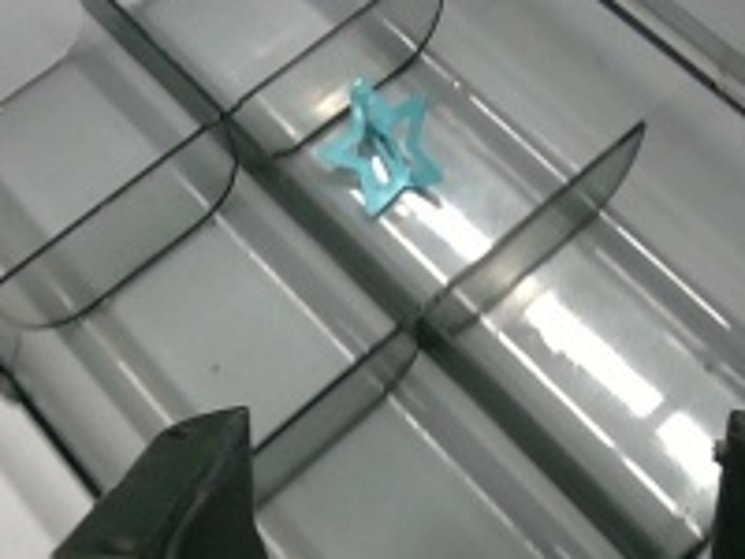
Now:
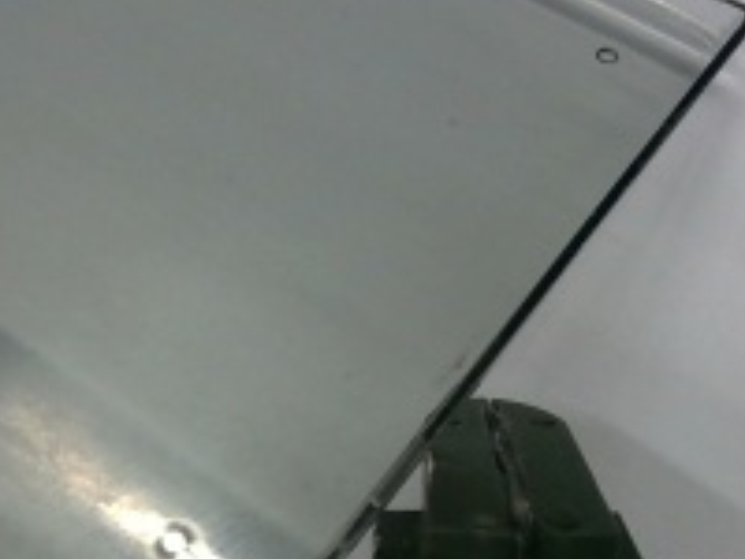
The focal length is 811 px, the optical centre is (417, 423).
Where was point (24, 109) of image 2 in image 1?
out of view
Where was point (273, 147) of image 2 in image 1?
out of view
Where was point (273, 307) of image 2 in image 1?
out of view
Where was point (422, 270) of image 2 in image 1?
out of view
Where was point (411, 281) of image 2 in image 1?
out of view
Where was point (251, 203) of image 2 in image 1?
out of view
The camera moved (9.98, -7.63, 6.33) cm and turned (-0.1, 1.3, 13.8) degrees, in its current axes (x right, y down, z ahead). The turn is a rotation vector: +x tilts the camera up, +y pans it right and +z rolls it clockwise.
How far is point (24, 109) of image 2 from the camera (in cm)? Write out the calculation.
Same point in image 1: out of view, so can't triangulate
Depth by eye ≈ 13.9 cm
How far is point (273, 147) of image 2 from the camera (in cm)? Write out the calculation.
Same point in image 1: out of view, so can't triangulate
Depth by eye ≈ 13.3 cm
